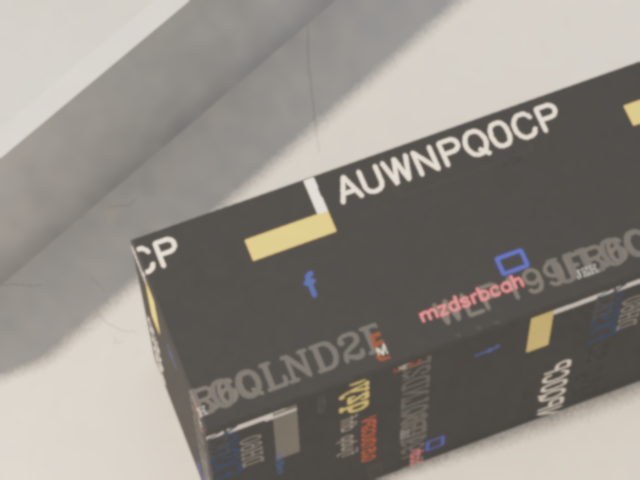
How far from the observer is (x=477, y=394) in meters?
0.76

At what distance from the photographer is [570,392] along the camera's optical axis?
791 millimetres

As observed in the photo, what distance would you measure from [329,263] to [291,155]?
0.12 metres

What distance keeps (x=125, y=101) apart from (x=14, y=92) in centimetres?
6.8

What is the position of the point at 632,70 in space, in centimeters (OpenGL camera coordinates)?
(9.3, 5.0, -75.0)

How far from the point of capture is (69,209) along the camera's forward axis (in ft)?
2.70

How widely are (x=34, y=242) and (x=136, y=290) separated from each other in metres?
0.04

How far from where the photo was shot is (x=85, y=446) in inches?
31.55

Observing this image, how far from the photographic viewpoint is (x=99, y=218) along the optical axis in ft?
2.74

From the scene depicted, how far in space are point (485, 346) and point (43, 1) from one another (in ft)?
0.75

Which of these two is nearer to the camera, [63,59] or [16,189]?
[16,189]

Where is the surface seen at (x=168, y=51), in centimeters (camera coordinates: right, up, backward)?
(-4.8, 5.9, -79.7)

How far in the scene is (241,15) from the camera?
819mm

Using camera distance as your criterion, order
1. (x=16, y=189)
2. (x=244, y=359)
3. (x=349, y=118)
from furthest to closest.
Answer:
(x=349, y=118) → (x=16, y=189) → (x=244, y=359)

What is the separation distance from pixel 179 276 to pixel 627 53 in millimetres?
210

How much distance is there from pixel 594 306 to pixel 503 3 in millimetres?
169

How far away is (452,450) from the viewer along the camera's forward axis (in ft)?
2.62

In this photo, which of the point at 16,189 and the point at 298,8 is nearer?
the point at 16,189

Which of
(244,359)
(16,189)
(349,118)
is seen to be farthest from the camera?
(349,118)

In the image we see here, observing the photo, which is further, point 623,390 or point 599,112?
point 623,390

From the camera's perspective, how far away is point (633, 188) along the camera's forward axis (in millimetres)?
733

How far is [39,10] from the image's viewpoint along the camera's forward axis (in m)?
0.86

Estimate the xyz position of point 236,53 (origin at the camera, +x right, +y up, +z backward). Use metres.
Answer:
(-0.028, 0.062, -0.837)
